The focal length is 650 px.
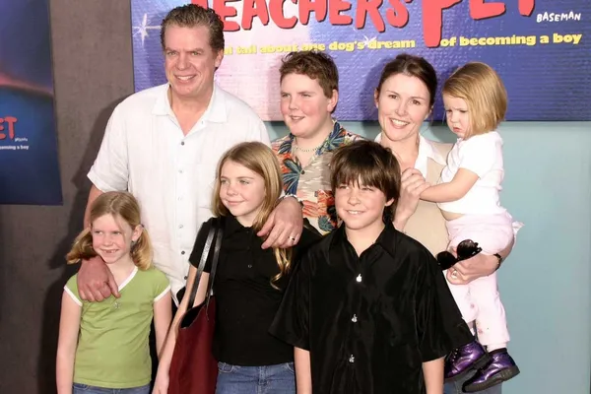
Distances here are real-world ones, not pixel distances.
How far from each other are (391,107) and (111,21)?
1812mm

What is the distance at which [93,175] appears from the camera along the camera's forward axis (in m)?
2.44

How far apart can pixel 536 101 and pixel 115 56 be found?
6.62 feet

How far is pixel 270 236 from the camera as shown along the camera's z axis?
6.47 ft

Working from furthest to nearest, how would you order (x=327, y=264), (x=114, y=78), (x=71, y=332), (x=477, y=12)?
1. (x=114, y=78)
2. (x=477, y=12)
3. (x=71, y=332)
4. (x=327, y=264)

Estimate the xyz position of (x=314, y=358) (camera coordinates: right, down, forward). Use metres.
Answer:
(0.06, 0.47, 1.89)

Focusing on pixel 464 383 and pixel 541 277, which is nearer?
pixel 464 383

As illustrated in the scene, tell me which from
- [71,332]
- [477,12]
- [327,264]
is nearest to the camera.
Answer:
[327,264]

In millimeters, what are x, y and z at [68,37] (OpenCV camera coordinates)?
(-1166, -817, 3348)

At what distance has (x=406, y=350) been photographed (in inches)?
70.9

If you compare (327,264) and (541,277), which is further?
(541,277)

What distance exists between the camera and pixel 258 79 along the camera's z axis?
3.10 meters

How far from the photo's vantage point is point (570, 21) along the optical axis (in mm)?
2689

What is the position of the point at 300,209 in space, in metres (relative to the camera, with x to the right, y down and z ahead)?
(0.02, 0.04, 2.05)

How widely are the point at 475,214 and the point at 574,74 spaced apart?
1.00m

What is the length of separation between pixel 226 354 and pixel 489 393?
861 mm

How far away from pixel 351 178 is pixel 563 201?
1.43 metres

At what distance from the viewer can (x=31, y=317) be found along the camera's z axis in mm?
3621

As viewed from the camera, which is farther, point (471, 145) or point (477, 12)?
point (477, 12)

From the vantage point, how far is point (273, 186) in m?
2.08

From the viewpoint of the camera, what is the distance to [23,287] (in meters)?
3.61

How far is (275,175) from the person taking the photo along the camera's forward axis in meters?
2.09

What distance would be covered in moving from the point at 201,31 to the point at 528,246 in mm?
1708
